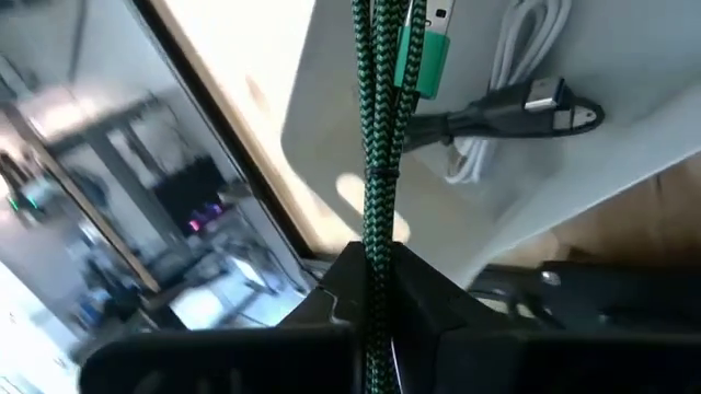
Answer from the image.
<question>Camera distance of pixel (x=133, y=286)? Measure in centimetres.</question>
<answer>276.9</answer>
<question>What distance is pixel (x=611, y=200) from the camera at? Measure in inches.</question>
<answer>7.6</answer>
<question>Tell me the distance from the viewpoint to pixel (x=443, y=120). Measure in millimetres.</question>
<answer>189</answer>
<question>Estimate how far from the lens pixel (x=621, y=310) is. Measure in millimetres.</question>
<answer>196</answer>
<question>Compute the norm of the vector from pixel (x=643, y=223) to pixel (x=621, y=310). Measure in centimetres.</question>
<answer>5.0</answer>
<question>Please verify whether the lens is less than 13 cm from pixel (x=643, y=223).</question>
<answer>Nope</answer>
